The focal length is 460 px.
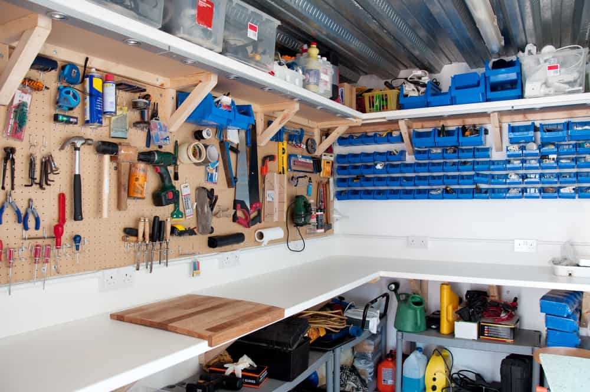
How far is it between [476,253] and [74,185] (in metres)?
2.81

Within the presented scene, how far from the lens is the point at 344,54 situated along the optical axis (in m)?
3.21

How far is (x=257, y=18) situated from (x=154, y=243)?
116cm

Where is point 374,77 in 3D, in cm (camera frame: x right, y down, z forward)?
(67, -100, 385)

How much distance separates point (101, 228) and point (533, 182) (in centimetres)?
275

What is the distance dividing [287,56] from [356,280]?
1.41 m

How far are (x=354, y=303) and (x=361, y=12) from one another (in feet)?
6.65

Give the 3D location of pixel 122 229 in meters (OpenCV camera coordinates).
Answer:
(-0.74, 0.14, 1.96)

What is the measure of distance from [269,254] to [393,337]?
56.4 inches

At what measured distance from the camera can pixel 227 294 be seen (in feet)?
7.43

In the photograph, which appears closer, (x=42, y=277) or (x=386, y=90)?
(x=42, y=277)

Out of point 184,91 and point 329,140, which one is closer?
point 184,91

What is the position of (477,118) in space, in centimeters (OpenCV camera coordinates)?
(131, -56, 327)

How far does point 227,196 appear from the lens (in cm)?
258

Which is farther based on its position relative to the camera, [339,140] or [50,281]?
[339,140]

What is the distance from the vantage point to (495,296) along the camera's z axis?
10.8 feet

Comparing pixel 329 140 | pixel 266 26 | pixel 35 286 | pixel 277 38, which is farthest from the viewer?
pixel 329 140

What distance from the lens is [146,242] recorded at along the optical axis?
2.04 m

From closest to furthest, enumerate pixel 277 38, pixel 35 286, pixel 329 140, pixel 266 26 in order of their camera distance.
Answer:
pixel 35 286 < pixel 266 26 < pixel 277 38 < pixel 329 140

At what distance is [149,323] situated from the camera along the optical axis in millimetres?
1717

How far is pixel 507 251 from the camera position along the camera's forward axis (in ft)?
10.9

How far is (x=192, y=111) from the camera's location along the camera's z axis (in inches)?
85.0

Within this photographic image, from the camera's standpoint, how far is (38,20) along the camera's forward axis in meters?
1.38
